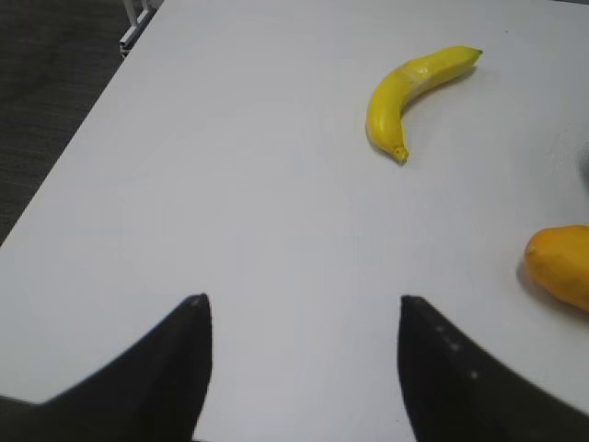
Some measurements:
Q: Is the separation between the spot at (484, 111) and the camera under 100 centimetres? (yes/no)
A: yes
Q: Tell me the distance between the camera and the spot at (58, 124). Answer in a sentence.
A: Its depth is about 165 centimetres.
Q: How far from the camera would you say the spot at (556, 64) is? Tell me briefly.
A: Maybe 53 centimetres.
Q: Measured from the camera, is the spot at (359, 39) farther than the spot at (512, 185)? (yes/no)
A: yes
